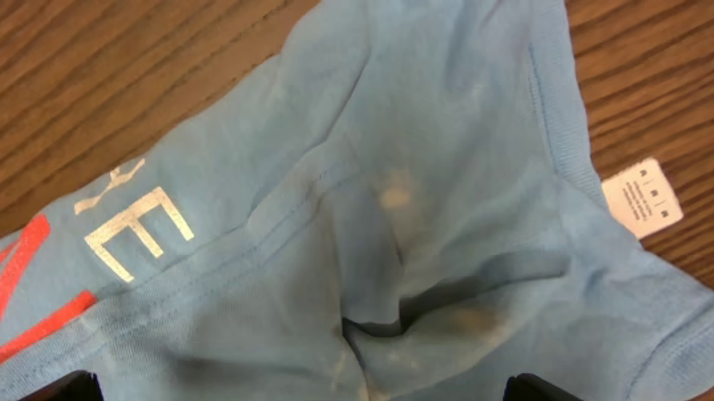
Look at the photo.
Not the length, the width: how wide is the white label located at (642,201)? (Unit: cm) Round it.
Something like 2 centimetres.
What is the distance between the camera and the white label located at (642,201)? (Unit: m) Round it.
The camera is 0.16 metres from the white label located at (642,201).
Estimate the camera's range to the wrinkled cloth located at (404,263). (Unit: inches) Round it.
I'd estimate 6 inches.
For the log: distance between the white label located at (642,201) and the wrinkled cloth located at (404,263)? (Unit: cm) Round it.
It comes to 10 centimetres.
